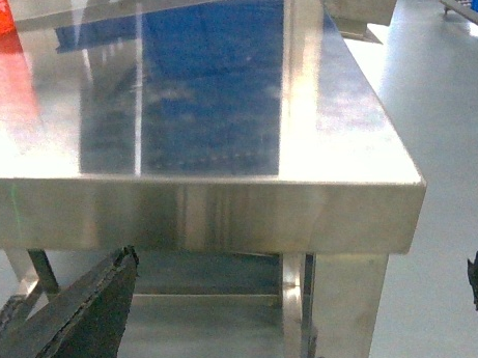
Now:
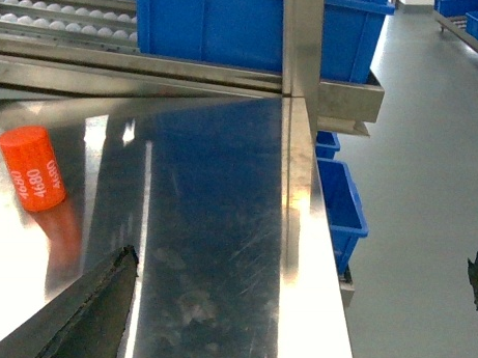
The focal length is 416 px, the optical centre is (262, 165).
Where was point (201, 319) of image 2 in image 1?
[175, 101]
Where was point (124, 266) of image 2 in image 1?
on the gripper
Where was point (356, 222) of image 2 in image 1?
hidden
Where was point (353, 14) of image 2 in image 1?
out of view
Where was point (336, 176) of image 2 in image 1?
hidden
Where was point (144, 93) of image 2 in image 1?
out of view
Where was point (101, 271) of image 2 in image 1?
on the gripper
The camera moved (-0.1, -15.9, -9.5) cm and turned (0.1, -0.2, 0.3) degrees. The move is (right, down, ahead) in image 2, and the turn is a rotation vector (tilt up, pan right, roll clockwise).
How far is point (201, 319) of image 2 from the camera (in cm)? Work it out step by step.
Same point in image 1: (175, 101)
Lens distortion: small
Corrected for the turn = (175, 101) rotated by (-0.1, 0.2, -0.3) degrees = (176, 102)
Disparity in y = 102 - 319 = -217 px
Pixels from centre = 102 - 165 = -63 px
Depth = (focal length * move down - pixels from centre * move ahead) / disparity = (416 * (-15.9) - (-63) * (-9.5)) / (-217) = (-6614.4 - 598.5) / (-217) = -7212.9 / (-217) = 33.2 cm
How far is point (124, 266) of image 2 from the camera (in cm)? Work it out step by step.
Same point in image 1: it moves with the camera, so can't triangulate
Depth ≈ 9.7 cm
